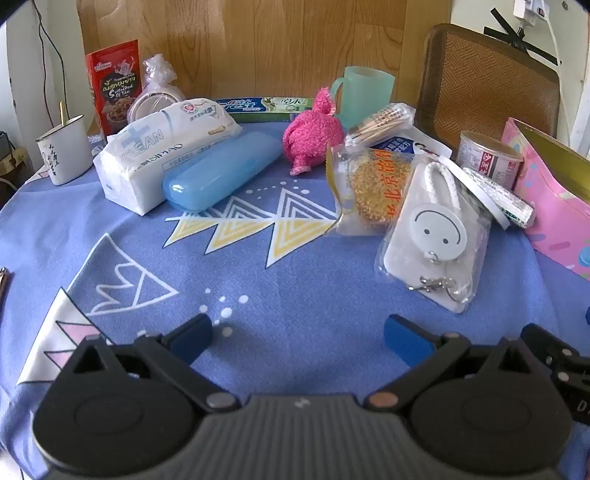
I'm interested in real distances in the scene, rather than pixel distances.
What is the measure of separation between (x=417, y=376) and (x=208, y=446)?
0.058 m

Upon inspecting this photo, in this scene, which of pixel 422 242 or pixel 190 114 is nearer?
pixel 422 242

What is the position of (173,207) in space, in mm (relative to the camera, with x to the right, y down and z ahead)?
(-115, -42, 226)

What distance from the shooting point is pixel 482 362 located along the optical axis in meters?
0.072

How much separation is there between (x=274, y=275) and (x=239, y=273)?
2.3 cm

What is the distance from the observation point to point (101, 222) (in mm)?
209

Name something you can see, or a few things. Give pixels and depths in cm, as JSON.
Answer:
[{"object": "white tissue pack", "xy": [162, 155], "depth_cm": 21.3}, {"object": "blue plastic case", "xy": [221, 172], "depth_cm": 22.1}, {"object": "blue tablecloth", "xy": [258, 295], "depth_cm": 16.1}, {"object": "pink plush toy", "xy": [312, 133], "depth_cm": 24.2}, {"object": "packaged pastry", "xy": [372, 188], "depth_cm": 19.6}]

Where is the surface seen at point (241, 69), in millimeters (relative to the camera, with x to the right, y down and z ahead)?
(-112, -342, 418)

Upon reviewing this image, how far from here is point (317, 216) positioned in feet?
0.716

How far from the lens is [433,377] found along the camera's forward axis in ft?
0.220

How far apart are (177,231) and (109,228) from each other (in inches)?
2.86

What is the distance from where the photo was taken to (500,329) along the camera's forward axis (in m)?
0.140

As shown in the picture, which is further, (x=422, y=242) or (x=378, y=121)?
(x=378, y=121)

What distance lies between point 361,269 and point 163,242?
147 mm

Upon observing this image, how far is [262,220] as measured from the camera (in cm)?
21.3

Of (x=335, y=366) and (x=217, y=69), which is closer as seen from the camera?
(x=335, y=366)

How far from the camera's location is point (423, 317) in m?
0.151

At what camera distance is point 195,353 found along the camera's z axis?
0.367 ft
